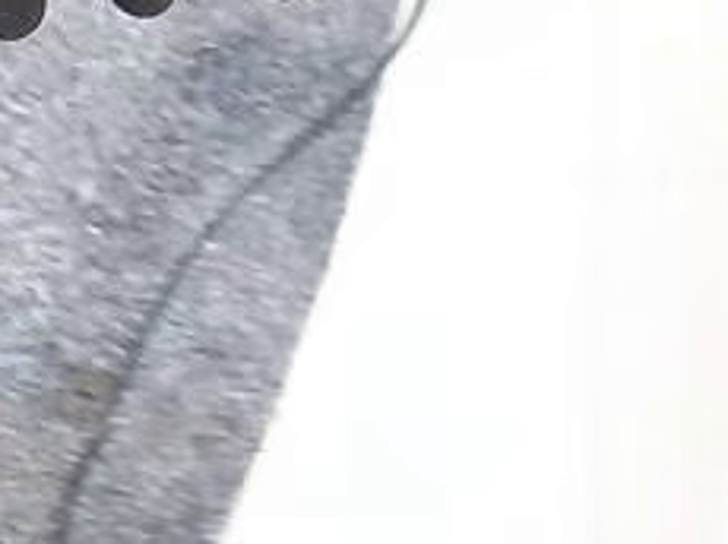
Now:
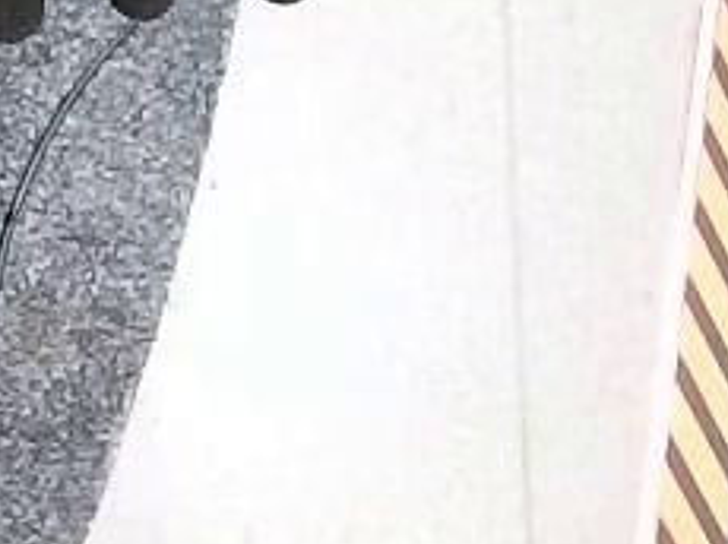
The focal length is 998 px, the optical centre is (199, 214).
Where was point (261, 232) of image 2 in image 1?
[365, 361]
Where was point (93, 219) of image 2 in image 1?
[220, 335]
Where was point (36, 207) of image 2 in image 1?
[173, 319]
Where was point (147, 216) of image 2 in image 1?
[266, 336]
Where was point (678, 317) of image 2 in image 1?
out of view
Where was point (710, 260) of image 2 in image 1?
out of view
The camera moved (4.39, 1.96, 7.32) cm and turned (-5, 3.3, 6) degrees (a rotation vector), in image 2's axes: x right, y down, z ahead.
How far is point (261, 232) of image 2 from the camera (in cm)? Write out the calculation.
In image 1: (365, 361)
Lens distortion: small
Without the rotation = (365, 361) rotated by (5, -3.3, -6) degrees = (315, 257)
Shift in x = 315 − 261 = 54 px
Pixels from centre = 315 − 199 = 116 px
Depth = (focal length × move right − pixels from centre × move ahead) / shift = (998 × 4.39 − 116 × 7.32) / 54 = (4381.22 − 849.12) / 54 = 3532.1 / 54 = 65.4 cm
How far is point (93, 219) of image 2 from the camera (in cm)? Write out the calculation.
In image 1: (220, 335)
Lens distortion: small
Without the rotation = (220, 335) rotated by (5, -3.3, -6) degrees = (171, 248)
Shift in x = 171 − 93 = 78 px
Pixels from centre = 171 − 199 = -28 px
Depth = (focal length × move right − pixels from centre × move ahead) / shift = (998 × 4.39 − (-28) × 7.32) / 78 = (4381.22 − (-204.96)) / 78 = 4586.18 / 78 = 58.8 cm
